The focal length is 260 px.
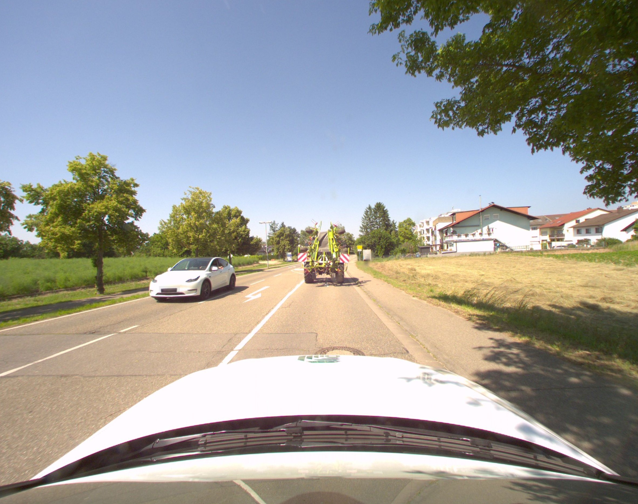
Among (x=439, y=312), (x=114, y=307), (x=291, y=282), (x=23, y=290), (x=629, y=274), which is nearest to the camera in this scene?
(x=439, y=312)

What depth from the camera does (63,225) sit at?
13917 millimetres

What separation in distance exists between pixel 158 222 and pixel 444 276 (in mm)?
25079

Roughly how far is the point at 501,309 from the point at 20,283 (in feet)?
89.2

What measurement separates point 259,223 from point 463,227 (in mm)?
40030

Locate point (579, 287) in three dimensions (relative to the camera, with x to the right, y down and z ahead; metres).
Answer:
(16.37, 2.19, 16.62)

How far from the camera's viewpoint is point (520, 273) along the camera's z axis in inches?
931

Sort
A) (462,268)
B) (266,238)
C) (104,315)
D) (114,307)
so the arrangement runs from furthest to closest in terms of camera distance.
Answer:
(266,238) > (462,268) > (114,307) > (104,315)

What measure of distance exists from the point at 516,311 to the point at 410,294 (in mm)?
3443

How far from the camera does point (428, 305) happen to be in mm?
7503

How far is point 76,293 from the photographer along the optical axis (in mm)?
18632

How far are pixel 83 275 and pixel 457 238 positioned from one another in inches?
2057

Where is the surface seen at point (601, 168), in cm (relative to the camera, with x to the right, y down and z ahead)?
(534, -155, 504)

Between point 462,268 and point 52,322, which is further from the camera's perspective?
point 462,268

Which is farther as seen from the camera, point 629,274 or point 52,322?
point 629,274

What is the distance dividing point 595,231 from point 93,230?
9469 centimetres

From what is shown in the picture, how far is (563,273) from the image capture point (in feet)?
74.4

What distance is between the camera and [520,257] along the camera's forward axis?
119 feet

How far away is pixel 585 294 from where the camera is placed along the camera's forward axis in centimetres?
1353

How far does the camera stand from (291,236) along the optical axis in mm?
73491

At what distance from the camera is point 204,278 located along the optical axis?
10314 millimetres

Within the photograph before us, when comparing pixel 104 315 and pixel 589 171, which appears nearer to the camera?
pixel 589 171

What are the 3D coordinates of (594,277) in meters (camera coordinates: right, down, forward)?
(20.83, 1.91, 20.03)
